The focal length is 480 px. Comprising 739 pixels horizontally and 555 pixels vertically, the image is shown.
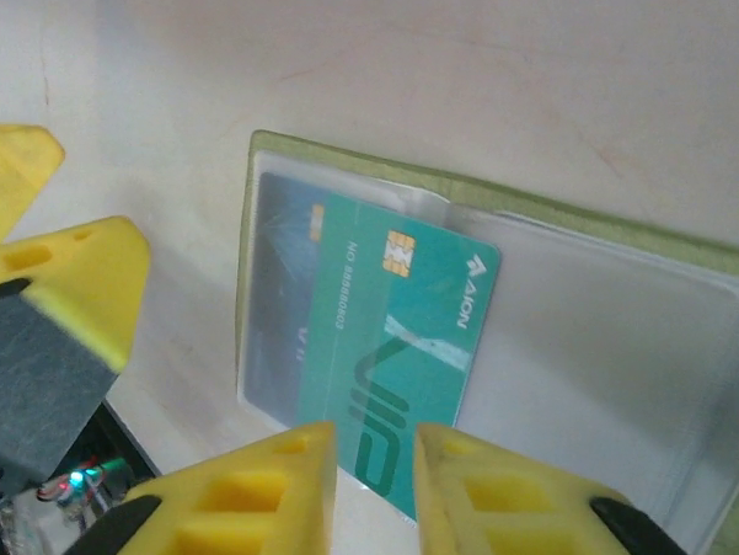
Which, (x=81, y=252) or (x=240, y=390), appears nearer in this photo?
(x=81, y=252)

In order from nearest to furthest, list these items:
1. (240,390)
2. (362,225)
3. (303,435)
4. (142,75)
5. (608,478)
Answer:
(303,435) < (608,478) < (362,225) < (240,390) < (142,75)

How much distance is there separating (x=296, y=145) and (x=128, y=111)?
0.140 meters

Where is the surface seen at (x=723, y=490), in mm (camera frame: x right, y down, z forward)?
(71, 43, 97)

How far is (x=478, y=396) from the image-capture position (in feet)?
0.417

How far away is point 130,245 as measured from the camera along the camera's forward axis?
5.35 inches

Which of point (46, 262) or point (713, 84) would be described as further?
point (46, 262)

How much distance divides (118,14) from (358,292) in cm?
21.0

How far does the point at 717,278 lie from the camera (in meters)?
0.093

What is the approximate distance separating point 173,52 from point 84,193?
6.05 inches

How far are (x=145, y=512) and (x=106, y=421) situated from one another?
34.0cm

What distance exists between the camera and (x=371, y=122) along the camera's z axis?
144 mm

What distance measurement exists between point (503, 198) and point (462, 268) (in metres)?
0.020

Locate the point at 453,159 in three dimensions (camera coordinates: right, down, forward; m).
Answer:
(0.022, -0.031, 0.128)

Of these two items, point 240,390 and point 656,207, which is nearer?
point 656,207

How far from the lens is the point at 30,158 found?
0.196 metres

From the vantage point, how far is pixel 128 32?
24.0cm

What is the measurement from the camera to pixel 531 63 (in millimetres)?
110

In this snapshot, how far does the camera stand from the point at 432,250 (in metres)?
0.129

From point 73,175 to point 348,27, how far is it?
0.881ft

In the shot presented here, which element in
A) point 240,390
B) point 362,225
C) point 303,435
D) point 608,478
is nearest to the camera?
point 303,435

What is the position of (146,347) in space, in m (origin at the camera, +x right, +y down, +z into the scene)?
(-0.134, 0.042, 0.290)

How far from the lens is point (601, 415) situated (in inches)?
4.29
